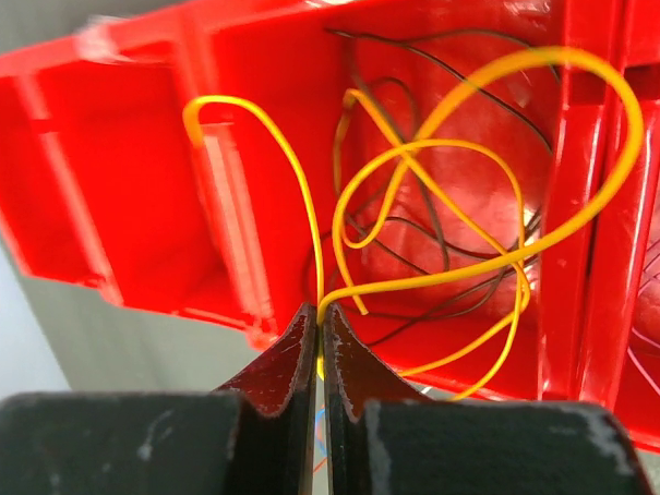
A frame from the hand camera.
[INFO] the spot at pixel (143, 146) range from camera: 250 mm
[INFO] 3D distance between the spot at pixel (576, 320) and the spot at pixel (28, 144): 343 mm
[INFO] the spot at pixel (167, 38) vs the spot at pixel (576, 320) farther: the spot at pixel (167, 38)
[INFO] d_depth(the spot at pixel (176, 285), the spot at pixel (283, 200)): 106 mm
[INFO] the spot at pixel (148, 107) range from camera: 247 mm
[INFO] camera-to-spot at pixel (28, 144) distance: 296 mm
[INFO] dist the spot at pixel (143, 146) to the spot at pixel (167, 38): 117 mm
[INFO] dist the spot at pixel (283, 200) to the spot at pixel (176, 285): 142 mm
